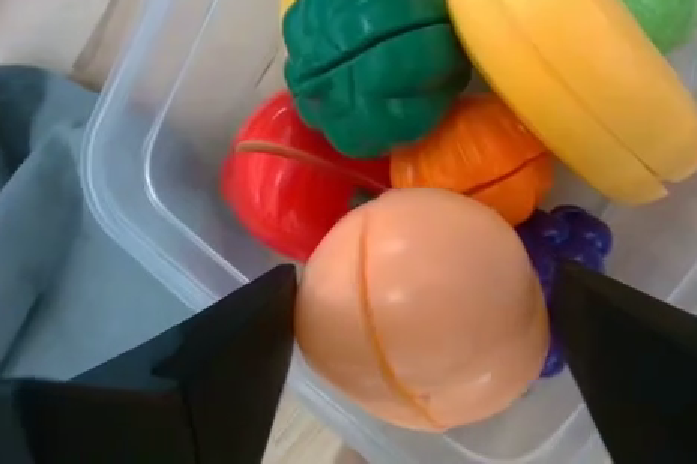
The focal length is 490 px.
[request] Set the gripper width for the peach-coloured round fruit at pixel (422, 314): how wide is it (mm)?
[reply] About 50 mm across.
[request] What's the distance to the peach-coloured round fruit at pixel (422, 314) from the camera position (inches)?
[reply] Close to 3.4 in.
